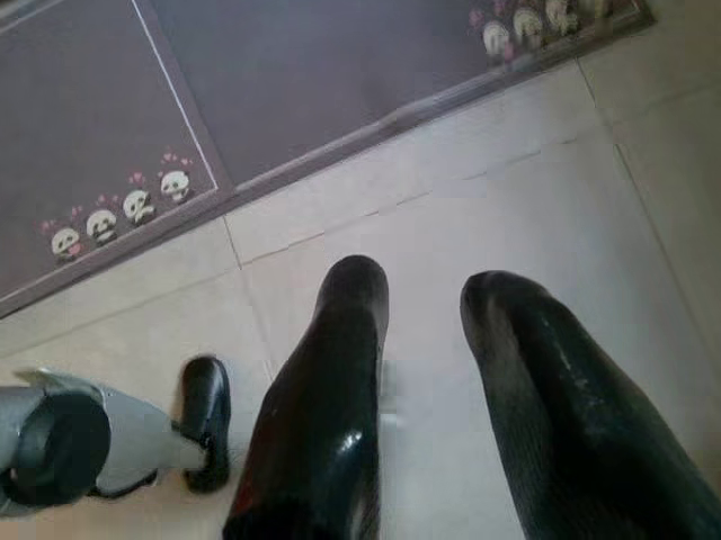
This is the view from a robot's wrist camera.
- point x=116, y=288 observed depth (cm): 71
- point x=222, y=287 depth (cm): 69
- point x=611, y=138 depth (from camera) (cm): 68
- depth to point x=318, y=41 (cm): 71
